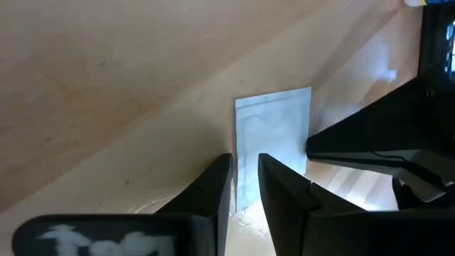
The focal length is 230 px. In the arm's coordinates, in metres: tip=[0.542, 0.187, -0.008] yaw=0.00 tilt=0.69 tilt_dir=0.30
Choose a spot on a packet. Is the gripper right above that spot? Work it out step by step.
Packet: at (274, 135)
Going straight down, the gripper lands at: (240, 163)
Error right in the image ~ 0.024 m
Error up in the image ~ 0.011 m
Image right, in the arm's axes = (cos(yaw), sin(yaw)) = (cos(0.00), sin(0.00)) = (1.000, 0.000)
Image up, in the arm's axes = (-sin(yaw), cos(yaw)) = (0.000, 1.000)
Move = error right * image right + error up * image up = 0.024 * (1.000, 0.000) + 0.011 * (0.000, 1.000) = (0.024, 0.011) m
New position = tip + move = (0.542, 0.187) + (0.024, 0.011) = (0.566, 0.198) m
Length of the move = sqrt(0.024**2 + 0.011**2) = 0.026 m
Lined up (within 0.02 m)? 0.026 >= 0.02, so no
